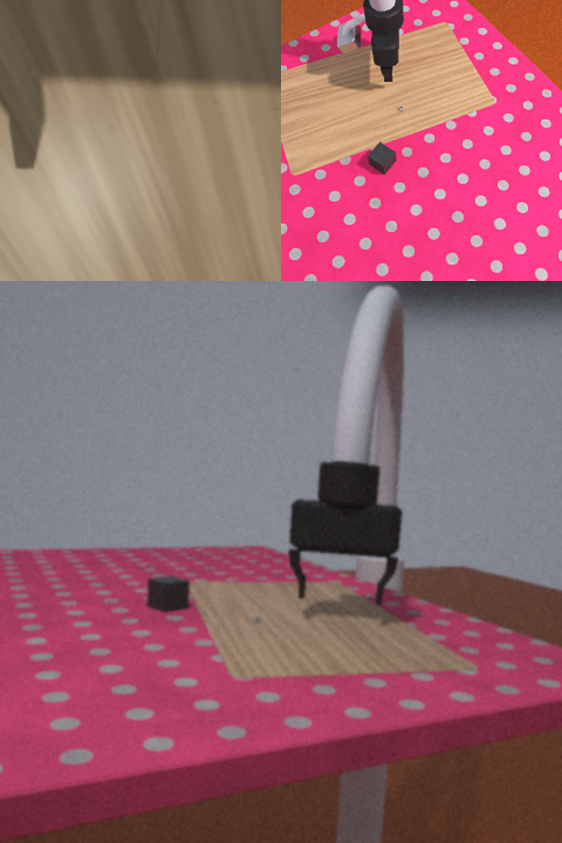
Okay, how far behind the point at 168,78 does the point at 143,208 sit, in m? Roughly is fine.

0.02 metres

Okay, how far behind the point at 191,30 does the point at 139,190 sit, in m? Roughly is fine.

0.02 metres

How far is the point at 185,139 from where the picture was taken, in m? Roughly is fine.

0.10 metres

